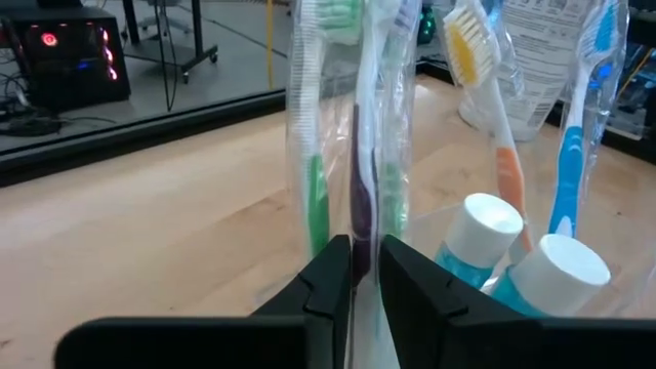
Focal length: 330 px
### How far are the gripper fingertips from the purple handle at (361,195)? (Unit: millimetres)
The purple handle at (361,195) is 20 mm away.

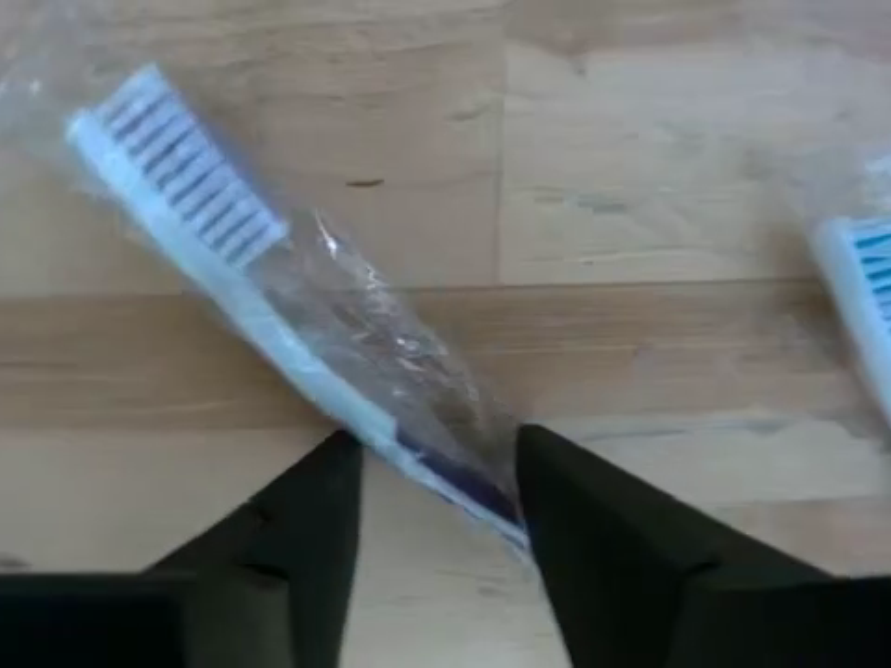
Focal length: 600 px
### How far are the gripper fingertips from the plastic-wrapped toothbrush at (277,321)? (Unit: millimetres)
The plastic-wrapped toothbrush at (277,321) is 38 mm away.

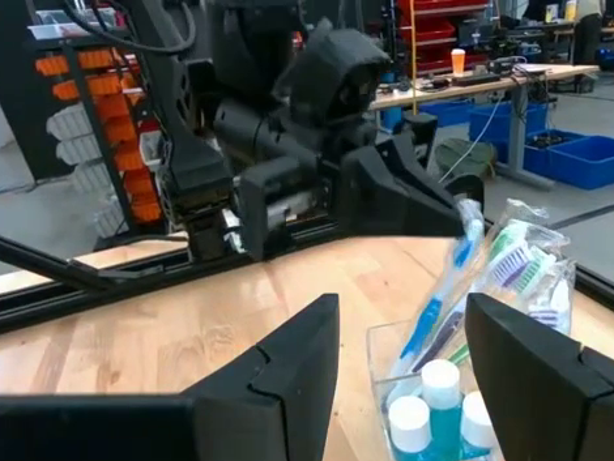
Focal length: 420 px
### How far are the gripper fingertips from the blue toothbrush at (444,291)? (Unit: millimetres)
The blue toothbrush at (444,291) is 167 mm away.

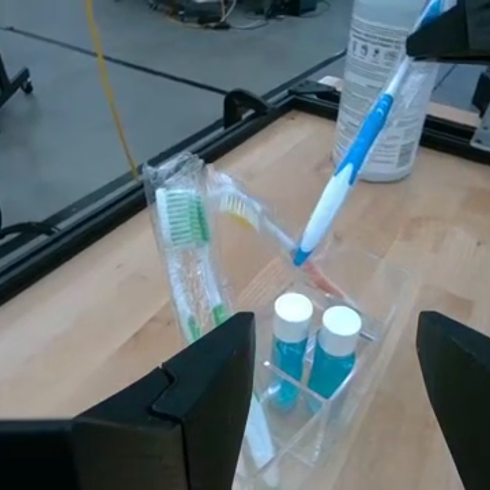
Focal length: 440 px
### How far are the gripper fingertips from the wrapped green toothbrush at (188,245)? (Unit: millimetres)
The wrapped green toothbrush at (188,245) is 117 mm away.

